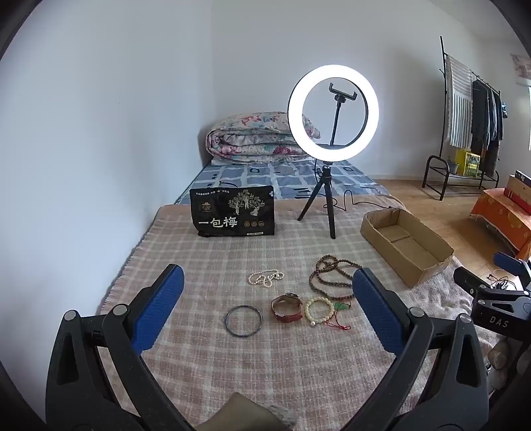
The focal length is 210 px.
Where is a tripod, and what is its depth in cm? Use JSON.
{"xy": [325, 180], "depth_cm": 55.4}
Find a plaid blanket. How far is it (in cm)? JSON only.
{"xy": [321, 371], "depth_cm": 23.8}
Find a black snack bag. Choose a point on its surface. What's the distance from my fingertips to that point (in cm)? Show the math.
Where the fingertips would meet: at (265, 262), depth ≈ 13.1 cm
Black snack bag: at (222, 211), depth ≈ 55.8 cm
Ahead = object depth - fingertip depth = 55.8 - 13.1 = 42.7 cm
Right of the fingertips ≈ -12.1 cm
Down from the fingertips ≈ -2.7 cm
Straight-line distance = √(ahead² + right² + down²) = √(42.7² + (-12.1)² + (-2.7)²) = 44.5 cm
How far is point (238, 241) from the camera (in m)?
0.56
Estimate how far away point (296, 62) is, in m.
1.39
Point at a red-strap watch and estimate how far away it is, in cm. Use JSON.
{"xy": [290, 298], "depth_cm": 36.6}
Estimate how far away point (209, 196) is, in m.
0.55
